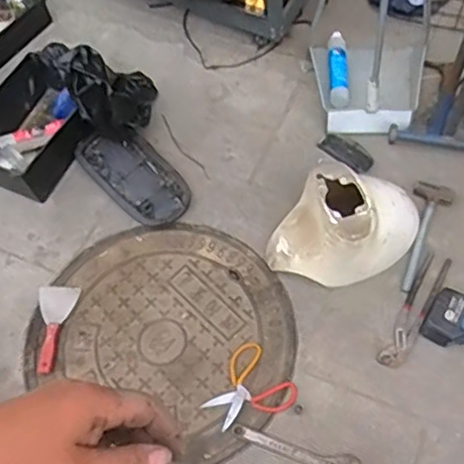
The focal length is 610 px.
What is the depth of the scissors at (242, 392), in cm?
132.5
